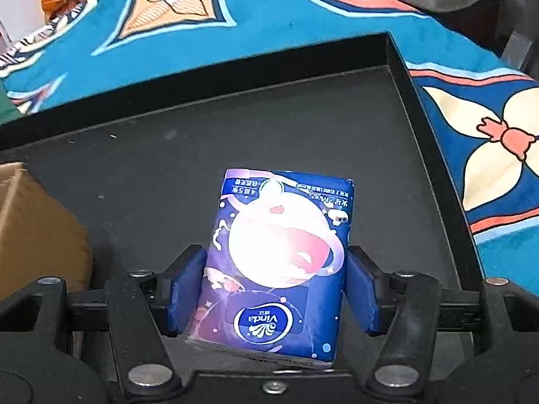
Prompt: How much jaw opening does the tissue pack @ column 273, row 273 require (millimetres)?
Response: 41

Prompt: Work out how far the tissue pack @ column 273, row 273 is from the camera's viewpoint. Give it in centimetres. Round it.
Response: 12

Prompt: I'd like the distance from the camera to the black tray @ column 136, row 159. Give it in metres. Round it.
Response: 0.31

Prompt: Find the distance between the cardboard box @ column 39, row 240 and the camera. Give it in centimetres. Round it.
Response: 19

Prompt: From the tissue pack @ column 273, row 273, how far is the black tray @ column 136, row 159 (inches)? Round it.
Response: 9

